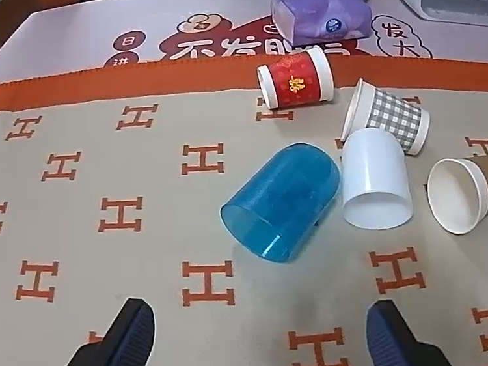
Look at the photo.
Swinging the camera right or left would put the white plastic cup at column 375, row 183 closer to the centre of view. Which is it?
Options: right | left
right

If the blue cup at column 277, row 209 were spun around to face directly toward the white plastic cup at column 375, row 183, which side of the picture would it be facing, left or right?
Options: right | left
right

A laser rangefinder at the camera fires one pulse that strikes both the blue cup at column 277, row 209 and the purple tissue pack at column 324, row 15. Does the reflection off the blue cup at column 277, row 209 come back later?
Options: yes | no
no

If the gripper is at the image centre, which way, right or left, must it move in the image to reach the purple tissue pack?
Options: right | left
right

